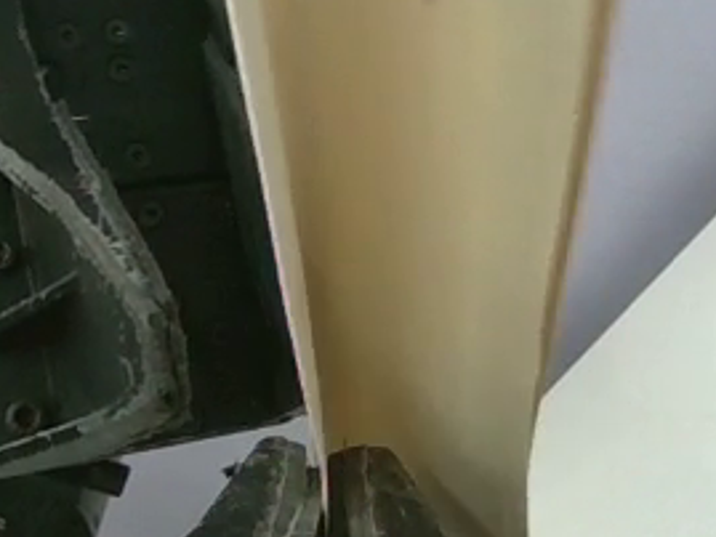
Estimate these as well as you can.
**Farther one, point (73, 216) or point (714, 511)?**
point (714, 511)

**For this photo, is point (107, 482) or point (25, 67) closer to the camera?**
point (25, 67)

**Find the distance between point (650, 511) and the camera.**
~25.5 inches

**So how far away from us is point (219, 232) in this picture?**
~9.0 inches

